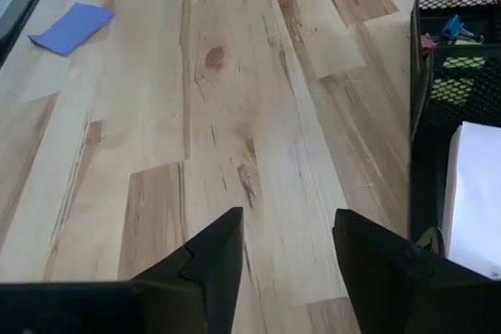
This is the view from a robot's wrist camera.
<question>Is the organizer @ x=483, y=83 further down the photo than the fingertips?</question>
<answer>No</answer>
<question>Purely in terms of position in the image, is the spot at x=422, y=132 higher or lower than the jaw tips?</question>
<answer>Higher</answer>
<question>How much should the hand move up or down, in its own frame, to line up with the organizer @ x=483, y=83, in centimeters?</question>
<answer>4.4 centimetres up</answer>
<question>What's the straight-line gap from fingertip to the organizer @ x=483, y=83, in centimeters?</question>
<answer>Roughly 10.9 centimetres</answer>
